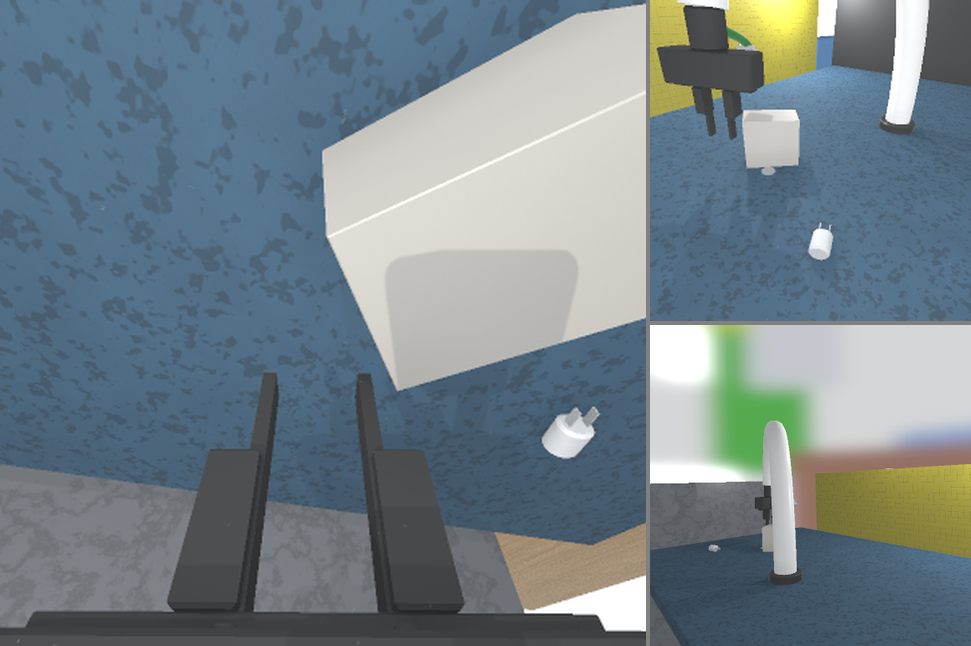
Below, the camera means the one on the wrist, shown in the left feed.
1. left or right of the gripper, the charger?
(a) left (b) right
(b)
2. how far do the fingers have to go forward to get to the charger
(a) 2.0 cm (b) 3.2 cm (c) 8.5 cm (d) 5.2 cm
(d)
